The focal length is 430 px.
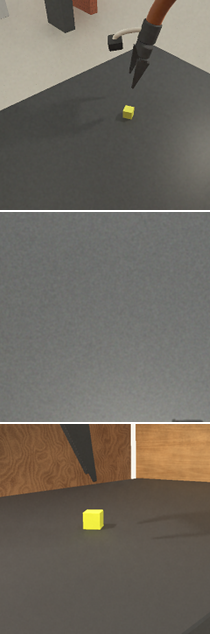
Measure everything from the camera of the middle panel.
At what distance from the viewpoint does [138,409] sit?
20.2 centimetres

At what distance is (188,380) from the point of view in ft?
0.661

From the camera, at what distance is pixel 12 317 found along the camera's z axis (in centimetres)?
19.3

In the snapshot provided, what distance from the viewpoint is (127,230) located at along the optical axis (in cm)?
19.1

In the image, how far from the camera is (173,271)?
0.638ft
